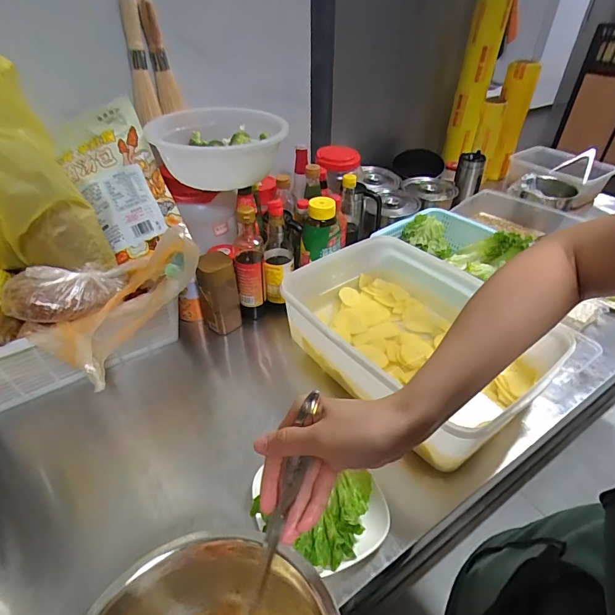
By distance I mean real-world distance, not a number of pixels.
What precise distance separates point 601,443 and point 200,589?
2.157 metres

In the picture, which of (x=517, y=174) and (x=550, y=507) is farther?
(x=517, y=174)

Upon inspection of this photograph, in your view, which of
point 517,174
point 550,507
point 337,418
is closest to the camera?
point 337,418

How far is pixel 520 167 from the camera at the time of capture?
7.621 ft

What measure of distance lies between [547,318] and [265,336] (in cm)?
66.0

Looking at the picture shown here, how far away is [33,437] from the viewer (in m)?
0.777

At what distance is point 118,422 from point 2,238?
421 mm

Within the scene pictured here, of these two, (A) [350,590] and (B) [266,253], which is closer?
(A) [350,590]

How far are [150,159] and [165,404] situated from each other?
20.37 inches

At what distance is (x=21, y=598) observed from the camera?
770mm

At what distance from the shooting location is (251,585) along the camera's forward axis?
390 mm

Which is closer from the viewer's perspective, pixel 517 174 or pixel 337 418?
pixel 337 418

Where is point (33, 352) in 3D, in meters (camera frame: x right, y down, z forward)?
(-0.452, 0.075, 0.657)

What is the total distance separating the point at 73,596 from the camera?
0.821 metres

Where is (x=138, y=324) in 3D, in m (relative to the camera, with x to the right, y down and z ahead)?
(-0.277, 0.028, 0.652)

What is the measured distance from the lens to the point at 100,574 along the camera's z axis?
854 mm

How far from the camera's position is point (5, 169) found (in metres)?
0.539

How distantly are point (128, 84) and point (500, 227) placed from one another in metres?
1.248

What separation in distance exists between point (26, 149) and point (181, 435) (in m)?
0.616

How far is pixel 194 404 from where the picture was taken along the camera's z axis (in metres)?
0.905

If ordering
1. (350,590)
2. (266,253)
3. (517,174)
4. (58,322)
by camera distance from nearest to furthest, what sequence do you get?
(350,590) < (58,322) < (266,253) < (517,174)

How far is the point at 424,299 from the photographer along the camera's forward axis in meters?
0.906

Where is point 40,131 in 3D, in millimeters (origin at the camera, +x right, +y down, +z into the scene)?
(-415, -274, 620)
